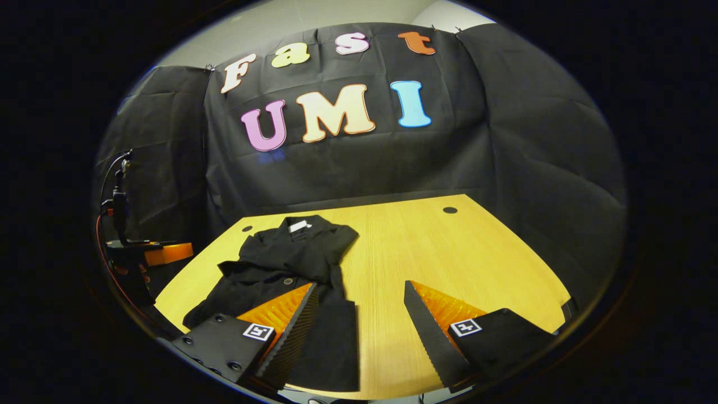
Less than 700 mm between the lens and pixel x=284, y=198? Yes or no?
No.
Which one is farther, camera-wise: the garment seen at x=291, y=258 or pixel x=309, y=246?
Pixel x=309, y=246.
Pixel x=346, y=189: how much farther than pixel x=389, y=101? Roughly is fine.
Around 243 mm.
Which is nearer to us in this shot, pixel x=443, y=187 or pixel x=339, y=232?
Pixel x=339, y=232.
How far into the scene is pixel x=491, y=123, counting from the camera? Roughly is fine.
Around 649 mm.
